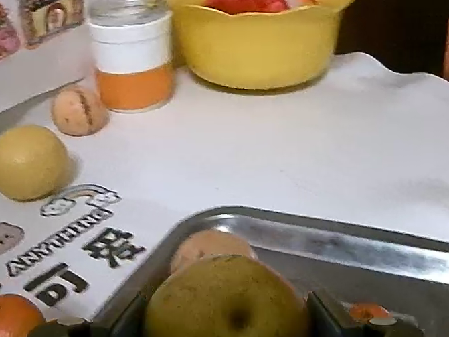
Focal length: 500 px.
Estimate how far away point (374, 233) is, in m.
0.285
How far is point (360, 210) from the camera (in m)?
0.340
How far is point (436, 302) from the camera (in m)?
0.249
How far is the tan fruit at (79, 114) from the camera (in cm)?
46.2
